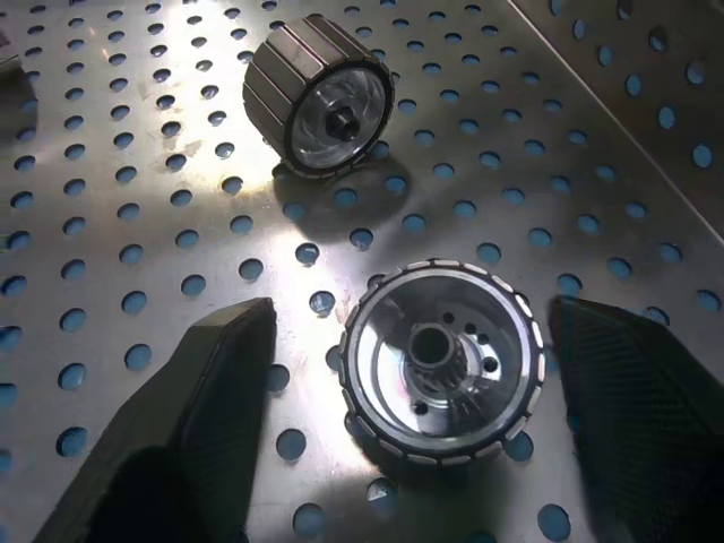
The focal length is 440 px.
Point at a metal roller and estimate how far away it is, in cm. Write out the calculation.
Position in the image: (318, 91)
Opposite edges: (258, 50), (372, 145)
Size in the image = √((372 − 258)² + (145 − 50)²) = 148 px
Real size ≈ 3.9 cm
Depth = focal length × real size ÷ size in the image = 440 × 3.9 ÷ 148 = 11.6 cm
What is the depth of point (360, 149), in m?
0.127
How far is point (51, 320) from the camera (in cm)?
10.6
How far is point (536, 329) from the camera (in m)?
0.078
